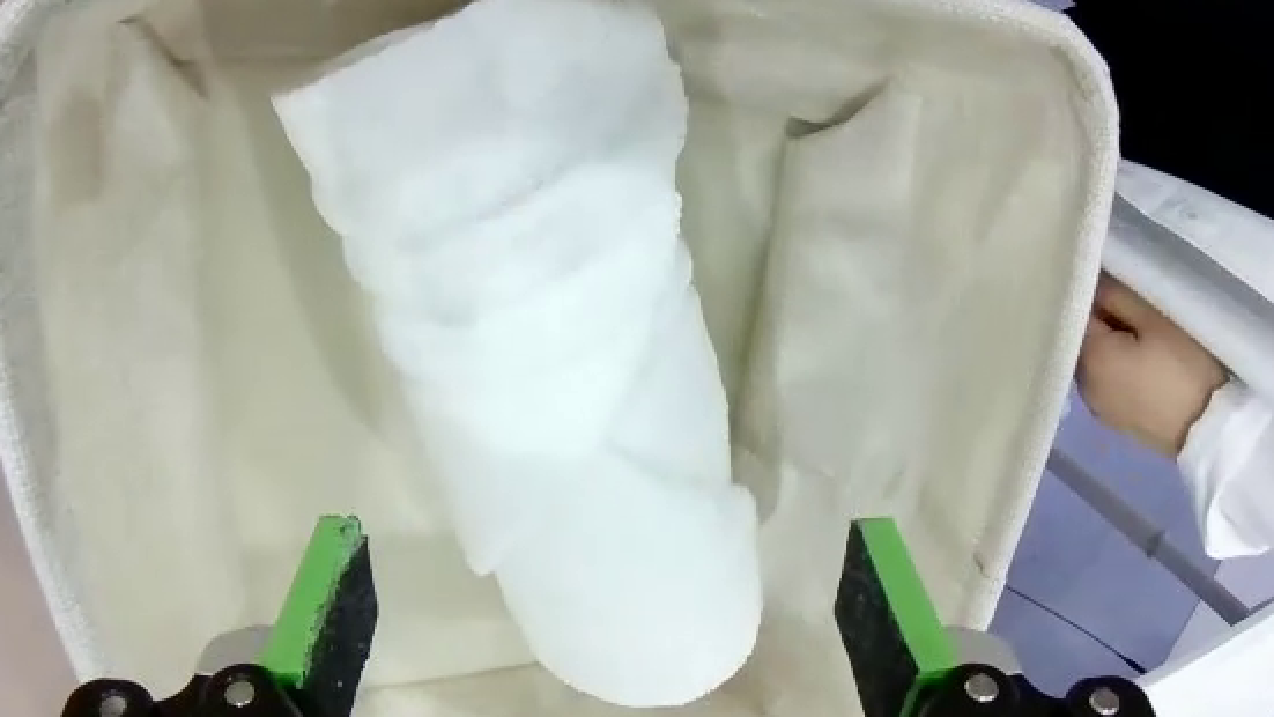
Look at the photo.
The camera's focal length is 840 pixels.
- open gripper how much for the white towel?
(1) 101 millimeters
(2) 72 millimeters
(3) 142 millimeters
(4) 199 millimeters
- 2
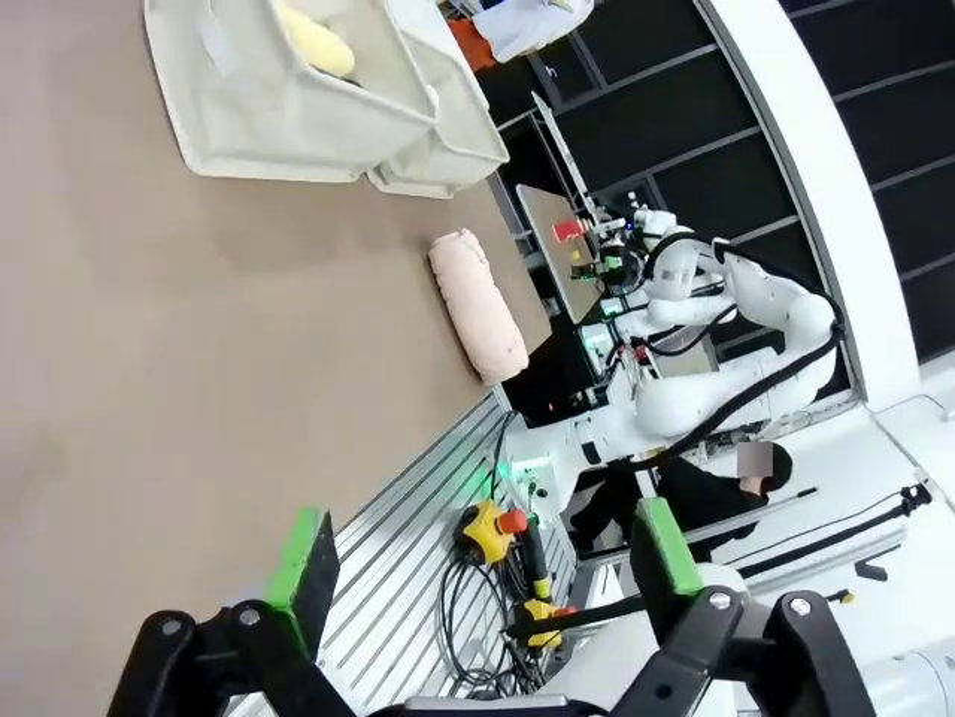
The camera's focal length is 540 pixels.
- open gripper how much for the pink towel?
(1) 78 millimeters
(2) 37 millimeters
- 1
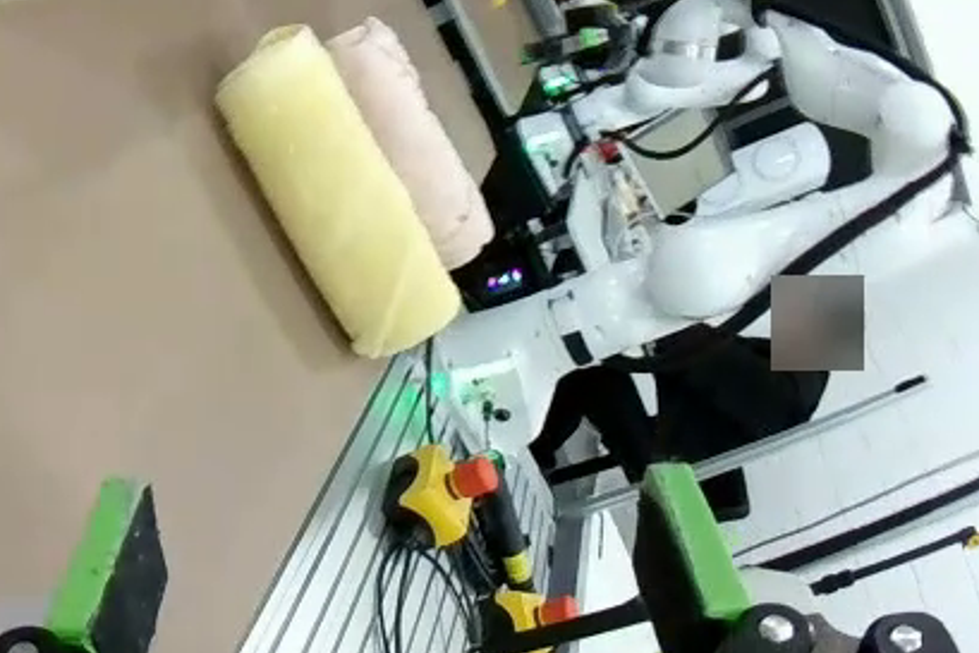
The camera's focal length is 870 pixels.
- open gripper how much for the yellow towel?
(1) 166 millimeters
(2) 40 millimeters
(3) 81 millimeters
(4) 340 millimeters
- 3
